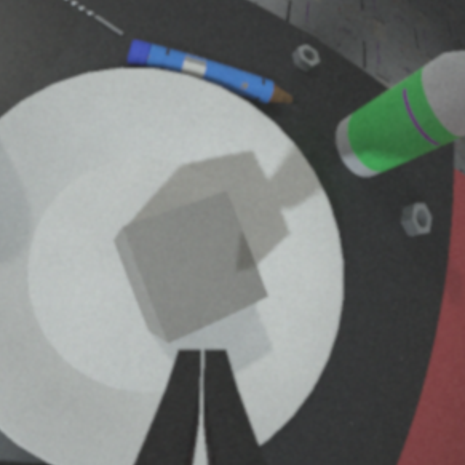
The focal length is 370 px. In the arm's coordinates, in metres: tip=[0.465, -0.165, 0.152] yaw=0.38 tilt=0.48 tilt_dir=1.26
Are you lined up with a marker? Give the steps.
Marker: pixel (206, 72)
Where the gripper would land: (149, 332)
Gap right in the picture ≈ 0.032 m
Gap up in the picture ≈ 0.168 m
Picture right, in the arm's axes = (cos(yaw), sin(yaw)) = (cos(0.38), sin(0.38)) = (0.929, 0.371)
Picture up, in the arm's axes = (-sin(yaw), cos(yaw)) = (-0.371, 0.929)
Move = gap right × picture right + gap up × picture up = 0.032 × (0.929, 0.371) + 0.168 × (-0.371, 0.929) = (-0.033, 0.168) m
Goal = tip + move = (0.465, -0.165) + (-0.033, 0.168) = (0.432, 0.003) m
Length of the move = √((-0.033)² + 0.168²) = 0.171 m
Lined up (within 0.02 m)? 0.171 ≥ 0.02, so no
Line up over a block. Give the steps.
Block: pixel (189, 267)
Where the gripper would land: (149, 332)
Gap right in the picture ≈ 0.009 m
Gap up in the picture ≈ 0.036 m
Picture right, in the arm's axes = (cos(yaw), sin(yaw)) = (cos(0.38), sin(0.38)) = (0.929, 0.371)
Picture up, in the arm's axes = (-sin(yaw), cos(yaw)) = (-0.371, 0.929)
Move = gap right × picture right + gap up × picture up = 0.009 × (0.929, 0.371) + 0.036 × (-0.371, 0.929) = (-0.005, 0.037) m
Goal = tip + move = (0.465, -0.165) + (-0.005, 0.037) = (0.460, -0.128) m
Length of the move = √((-0.005)² + 0.037²) = 0.037 m
Lined up to begin with (within 0.02 m)? 0.037 ≥ 0.02, so no
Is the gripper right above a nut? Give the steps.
Nut: pixel (411, 219)
Where the gripper would land: (149, 332)
Gap right in the picture ≈ 0.215 m
Gap up in the picture ≈ 0.077 m
Picture right, in the arm's axes = (cos(yaw), sin(yaw)) = (cos(0.38), sin(0.38)) = (0.929, 0.371)
Picture up, in the arm's axes = (-sin(yaw), cos(yaw)) = (-0.371, 0.929)
Move = gap right × picture right + gap up × picture up = 0.215 × (0.929, 0.371) + 0.077 × (-0.371, 0.929) = (0.171, 0.151) m
Goal = tip + move = (0.465, -0.165) + (0.171, 0.151) = (0.636, -0.014) m
Length of the move = √(0.171² + 0.151²) = 0.228 m
Lined up (within 0.02 m)? 0.228 ≥ 0.02, so no
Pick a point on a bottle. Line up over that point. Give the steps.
Bottle: pixel (433, 106)
Where the gripper would land: (149, 332)
Gap right in the picture ≈ 0.150 m
Gap up in the picture ≈ 0.127 m
Picture right, in the arm's axes = (cos(yaw), sin(yaw)) = (cos(0.38), sin(0.38)) = (0.929, 0.371)
Picture up, in the arm's axes = (-sin(yaw), cos(yaw)) = (-0.371, 0.929)
Move = gap right × picture right + gap up × picture up = 0.150 × (0.929, 0.371) + 0.127 × (-0.371, 0.929) = (0.092, 0.174) m
Goal = tip + move = (0.465, -0.165) + (0.092, 0.174) = (0.557, 0.009) m
Length of the move = √(0.092² + 0.174²) = 0.197 m
Lined up to begin with (within 0.02 m)? 0.197 ≥ 0.02, so no
